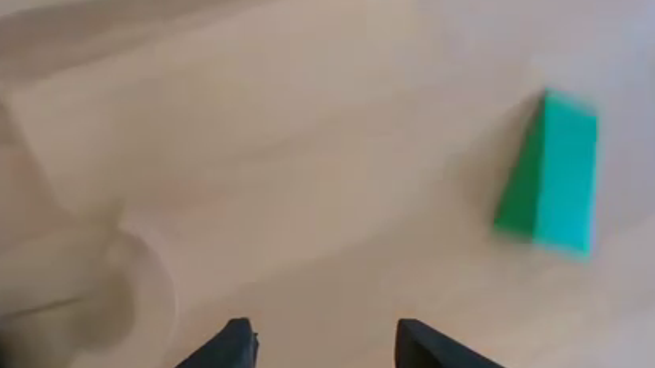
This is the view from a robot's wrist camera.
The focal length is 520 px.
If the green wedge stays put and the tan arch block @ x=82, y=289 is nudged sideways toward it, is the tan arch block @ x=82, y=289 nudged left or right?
right
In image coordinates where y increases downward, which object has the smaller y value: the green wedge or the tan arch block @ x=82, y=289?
the green wedge
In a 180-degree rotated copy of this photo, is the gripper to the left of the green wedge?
no
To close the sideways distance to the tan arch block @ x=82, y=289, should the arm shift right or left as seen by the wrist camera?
left
